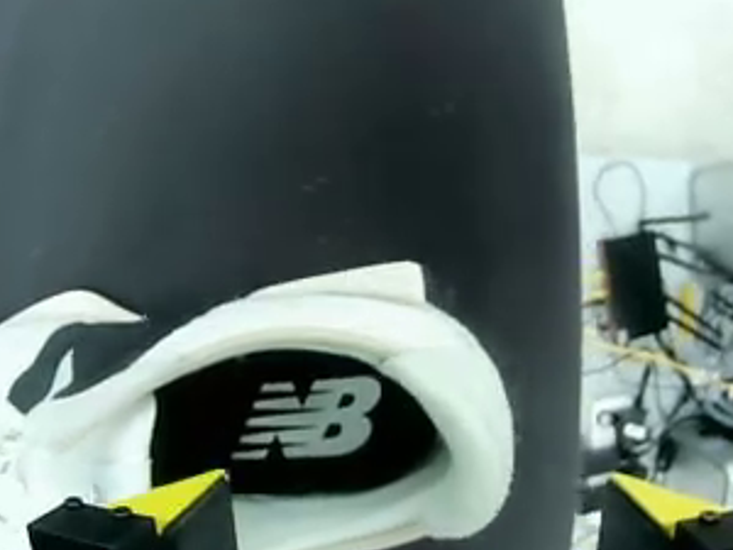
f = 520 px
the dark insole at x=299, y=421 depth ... 18.6 centimeters
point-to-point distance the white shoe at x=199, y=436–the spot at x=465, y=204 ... 14.8 centimeters
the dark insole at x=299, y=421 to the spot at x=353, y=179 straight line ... 10.4 centimeters
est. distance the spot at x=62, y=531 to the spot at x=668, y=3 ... 138.8 centimeters
